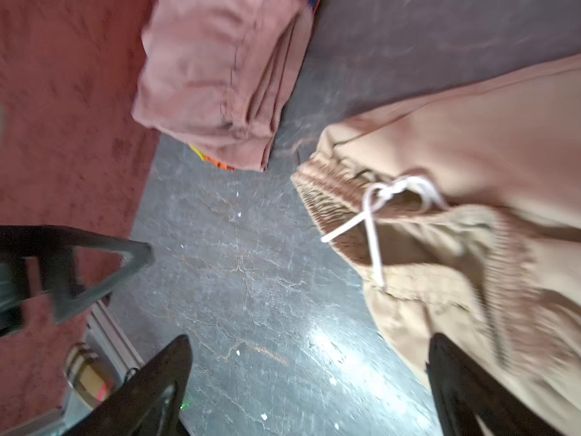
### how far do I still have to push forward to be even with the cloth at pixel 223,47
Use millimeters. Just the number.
271

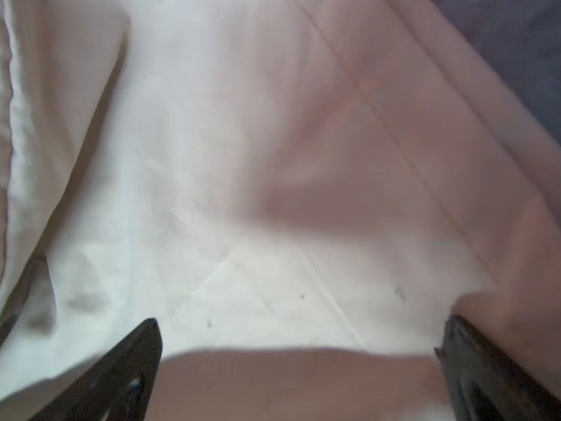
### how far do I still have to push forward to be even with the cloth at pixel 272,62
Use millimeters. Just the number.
60

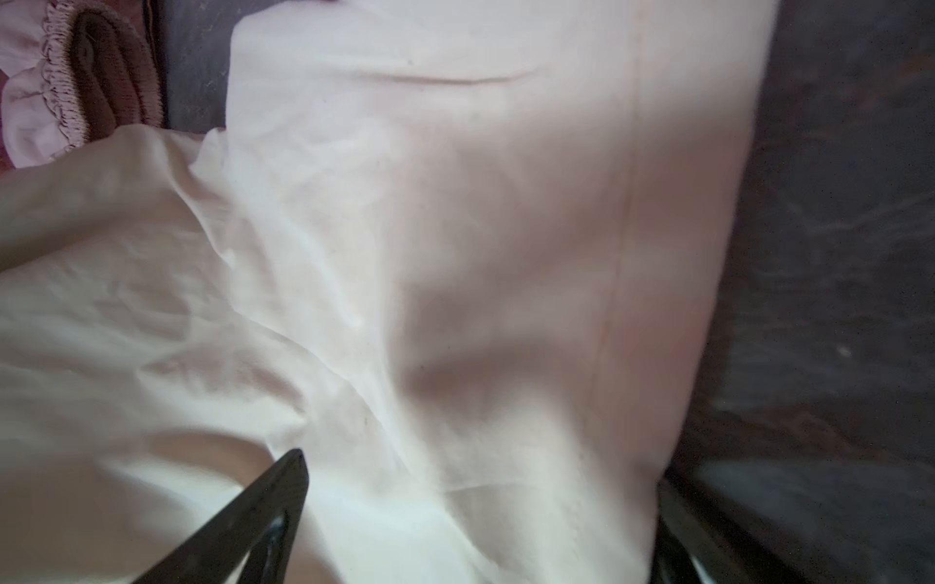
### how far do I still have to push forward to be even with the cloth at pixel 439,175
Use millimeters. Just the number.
45

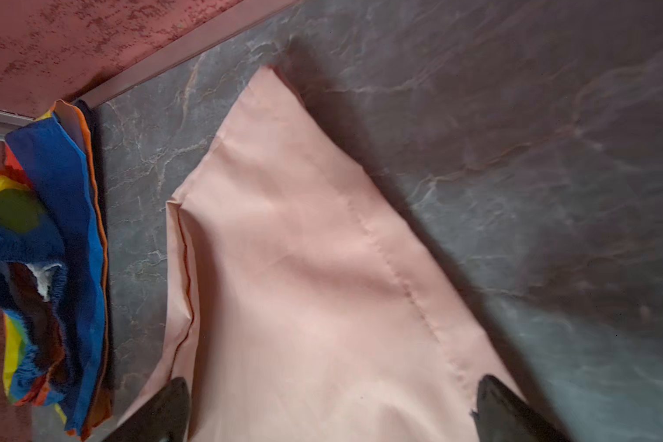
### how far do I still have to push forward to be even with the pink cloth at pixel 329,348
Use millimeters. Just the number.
45

